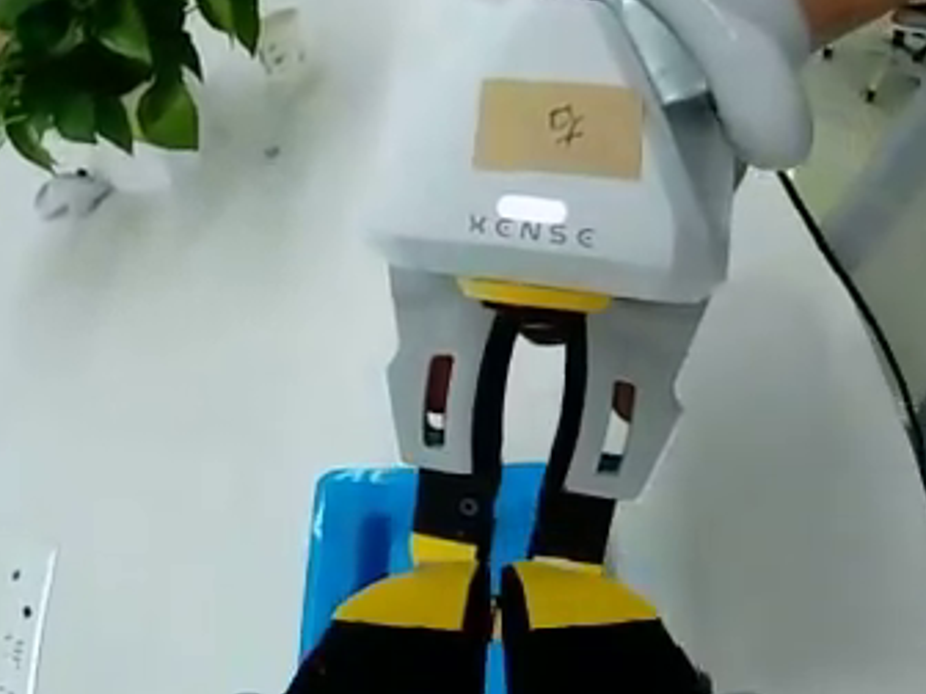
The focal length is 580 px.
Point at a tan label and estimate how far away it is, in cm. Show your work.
Pixel: (580, 130)
Edge pixels: (476, 122), (641, 134)
Size in the image = sqrt((641 - 476)^2 + (134 - 122)^2) = 165 px
Actual size: about 2.6 cm
Distance from the camera = focal length * actual size / size in the image = 580 * 2.6 / 165 = 9.1 cm
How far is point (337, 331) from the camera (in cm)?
39.9
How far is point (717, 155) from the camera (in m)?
0.11
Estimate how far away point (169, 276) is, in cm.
46.2
